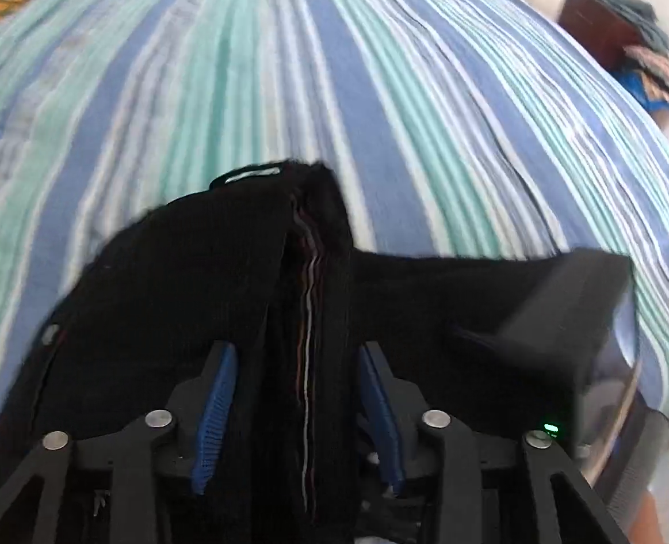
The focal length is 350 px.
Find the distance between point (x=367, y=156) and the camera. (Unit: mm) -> It's roughly 338 millimetres from the lens.
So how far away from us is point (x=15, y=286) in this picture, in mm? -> Close to 230 millimetres.
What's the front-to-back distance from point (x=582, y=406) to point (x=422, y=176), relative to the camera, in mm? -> 241 millimetres, approximately.
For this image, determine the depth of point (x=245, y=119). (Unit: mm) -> I'd say 349 millimetres.
